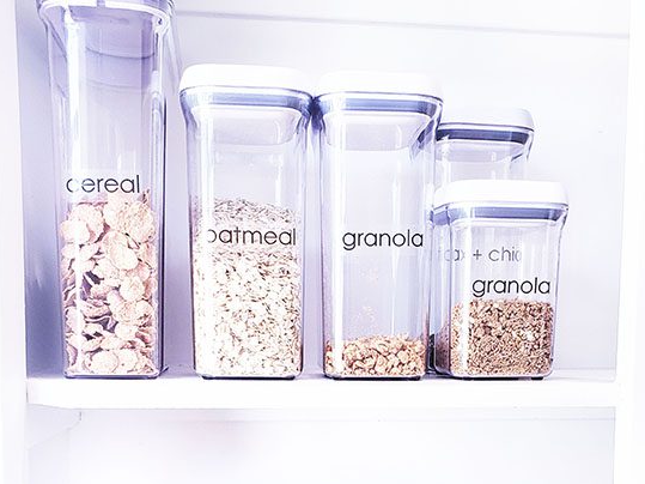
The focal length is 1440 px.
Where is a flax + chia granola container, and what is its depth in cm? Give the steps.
Position in the image: (496, 276)
Edge pixels: (488, 376), (503, 180)
Span in pixels = √((503 − 488)² + (376 − 180)²) = 197 px
Physical span ≈ 16.0 cm
Distance from the camera = focal length × physical span ÷ span in pixels = 1440 × 16.0 ÷ 197 = 117.0 cm
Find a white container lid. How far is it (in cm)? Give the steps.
Position in the image: (501, 193)
Edge pixels: (433, 195), (566, 192)
Span in pixels = √((566 − 433)² + (195 − 192)²) = 133 px
Physical span ≈ 10.7 cm
Distance from the camera = focal length × physical span ÷ span in pixels = 1440 × 10.7 ÷ 133 = 115.8 cm
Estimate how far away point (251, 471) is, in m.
1.384
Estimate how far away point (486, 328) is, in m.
1.162
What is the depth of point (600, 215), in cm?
139.9
